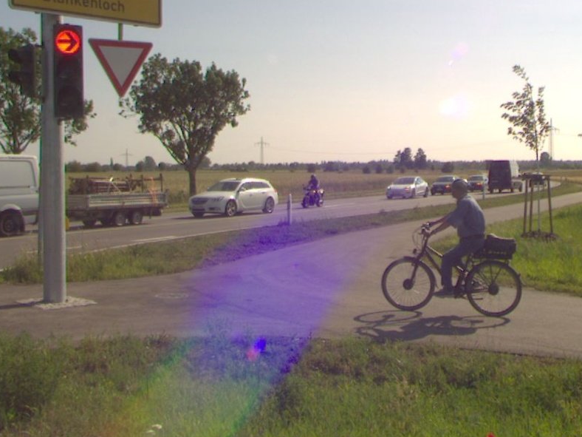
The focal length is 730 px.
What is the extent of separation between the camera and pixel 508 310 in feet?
31.7

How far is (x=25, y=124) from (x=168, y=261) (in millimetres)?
28371

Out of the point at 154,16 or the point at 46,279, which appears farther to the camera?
the point at 46,279

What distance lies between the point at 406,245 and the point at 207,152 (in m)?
35.5

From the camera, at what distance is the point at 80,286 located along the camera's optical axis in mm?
11203

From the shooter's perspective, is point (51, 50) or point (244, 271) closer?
point (244, 271)

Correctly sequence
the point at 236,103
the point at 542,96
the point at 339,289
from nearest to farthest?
the point at 339,289 → the point at 542,96 → the point at 236,103

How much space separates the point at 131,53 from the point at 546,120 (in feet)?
45.1

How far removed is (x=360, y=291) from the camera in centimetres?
1106

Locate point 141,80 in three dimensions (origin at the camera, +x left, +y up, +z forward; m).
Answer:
(2.09, 1.87, 10.32)

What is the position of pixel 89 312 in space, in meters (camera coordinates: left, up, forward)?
(2.42, -1.08, 9.10)

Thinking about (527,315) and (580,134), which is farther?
(580,134)

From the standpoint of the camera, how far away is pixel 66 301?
981 centimetres

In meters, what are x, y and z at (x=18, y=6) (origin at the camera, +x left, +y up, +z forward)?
(3.28, 2.48, 8.97)

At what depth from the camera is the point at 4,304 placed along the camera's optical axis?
9.46 m

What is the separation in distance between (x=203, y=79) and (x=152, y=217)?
2338 centimetres

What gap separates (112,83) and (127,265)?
12.8 ft

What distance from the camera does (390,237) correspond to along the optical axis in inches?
828

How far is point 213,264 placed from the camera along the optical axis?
48.3 feet

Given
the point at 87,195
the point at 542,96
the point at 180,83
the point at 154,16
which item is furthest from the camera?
the point at 180,83

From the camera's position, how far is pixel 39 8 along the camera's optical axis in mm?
9137

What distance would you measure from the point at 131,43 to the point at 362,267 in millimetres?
6456

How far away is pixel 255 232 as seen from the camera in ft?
67.3
